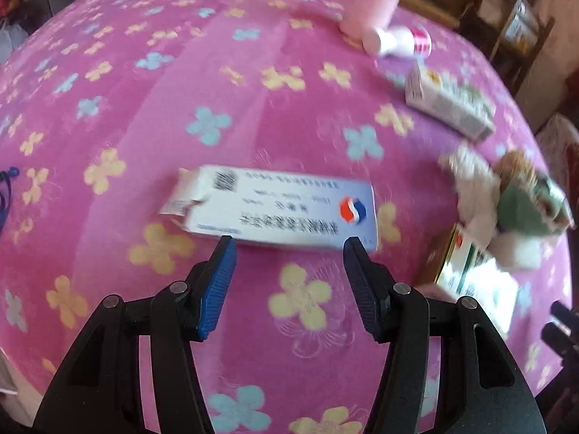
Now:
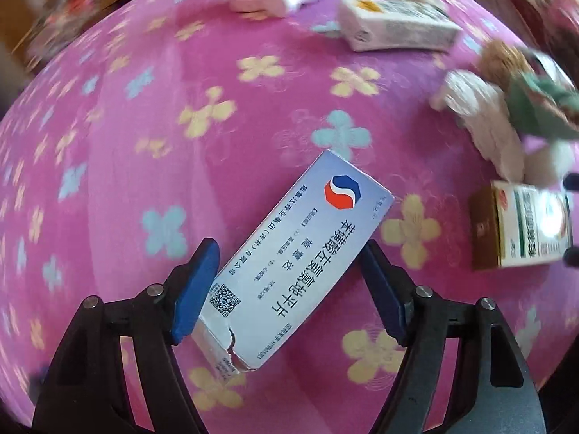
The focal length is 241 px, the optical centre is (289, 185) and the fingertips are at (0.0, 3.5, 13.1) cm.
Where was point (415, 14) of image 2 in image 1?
[463, 100]
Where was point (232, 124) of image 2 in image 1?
[297, 94]
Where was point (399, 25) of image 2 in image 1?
[446, 101]
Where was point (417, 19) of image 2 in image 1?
[462, 104]
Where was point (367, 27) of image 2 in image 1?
[423, 91]
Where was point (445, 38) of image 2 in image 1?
[479, 132]
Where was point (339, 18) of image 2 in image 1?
[408, 76]
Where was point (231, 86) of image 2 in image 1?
[310, 74]
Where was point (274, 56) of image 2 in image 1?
[350, 74]
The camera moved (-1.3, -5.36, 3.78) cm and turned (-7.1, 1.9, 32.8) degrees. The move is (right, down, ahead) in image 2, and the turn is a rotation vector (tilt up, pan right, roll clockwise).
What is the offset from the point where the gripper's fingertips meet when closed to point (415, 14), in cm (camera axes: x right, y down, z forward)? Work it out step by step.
In image 1: (463, 100)
Lens distortion: too large to triangulate
Depth ≈ 15.2 cm
Right of the camera ≈ 11.1 cm
Down from the camera ≈ -15.1 cm
Offset = (right, down, depth) − fingertips = (11.1, -15.1, 15.2) − (0.0, 3.5, 13.1) = (11.1, -18.6, 2.1) cm
Would closing now pinch that exact spot? no
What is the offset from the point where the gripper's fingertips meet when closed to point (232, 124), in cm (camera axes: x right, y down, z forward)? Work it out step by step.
In image 1: (297, 94)
Lens distortion: small
Corrected for the turn = (297, 94) rotated by (7.1, -1.9, -32.8) degrees = (227, 73)
Disparity in y = 73 − 124 = -51 px
Pixels from centre = 73 − 185 = -112 px
Depth = (focal length × move down − pixels from centre × move ahead) / disparity = (241 × (-5.36) − (-112) × 3.78) / (-51) = (-1291.76 − (-423.36)) / (-51) = -868.4 / (-51) = 17.0 cm
Right of the camera ≈ -4.2 cm
Down from the camera ≈ -4.4 cm
Offset = (right, down, depth) − fingertips = (-4.2, -4.4, 17.0) − (0.0, 3.5, 13.1) = (-4.2, -7.9, 3.9) cm
Would closing now pinch that exact spot? no
